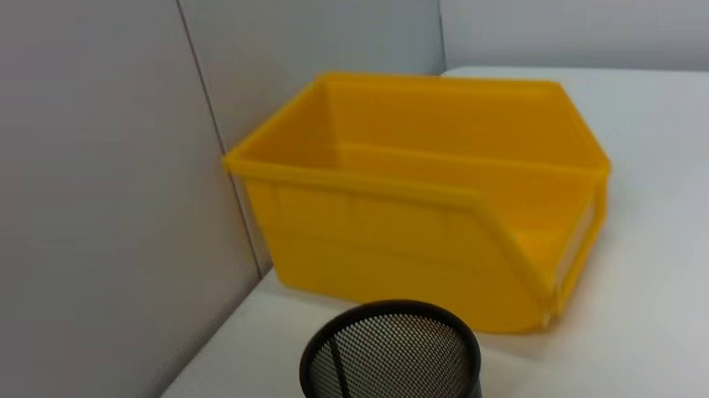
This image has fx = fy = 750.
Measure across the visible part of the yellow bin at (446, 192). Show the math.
Real span ≈ 24.2 cm
Edge pixels: (248, 195), (605, 210)
Span in the image = √((605 − 248)² + (210 − 195)²) = 357 px
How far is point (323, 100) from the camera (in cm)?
58.8
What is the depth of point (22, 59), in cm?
38.9
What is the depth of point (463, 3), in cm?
83.1
